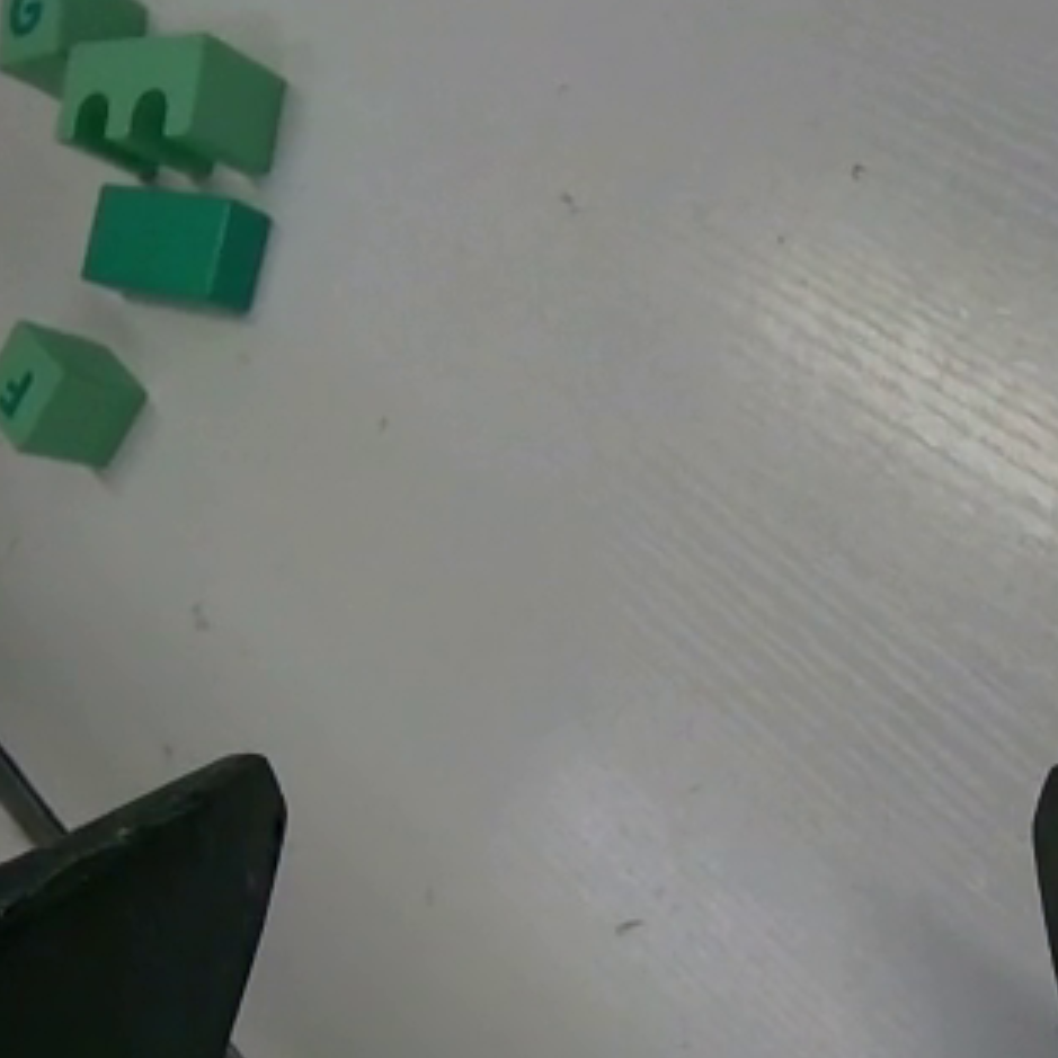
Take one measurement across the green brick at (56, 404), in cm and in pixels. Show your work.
Physical span: about 3.9 cm
Edge pixels: (30, 455), (90, 342)
Apparent span = sqrt((90 - 30)^2 + (455 - 342)^2) = 128 px
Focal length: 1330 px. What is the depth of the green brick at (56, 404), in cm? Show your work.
Distance = focal length * physical span / apparent span = 1330 * 3.9 / 128 = 40.5 cm
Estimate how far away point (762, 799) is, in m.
0.29
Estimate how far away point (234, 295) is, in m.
0.38
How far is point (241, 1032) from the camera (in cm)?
36.2
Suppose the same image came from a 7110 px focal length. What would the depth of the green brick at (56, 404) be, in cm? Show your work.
Distance = focal length * physical span / apparent span = 7110 * 3.9 / 128 = 216.6 cm
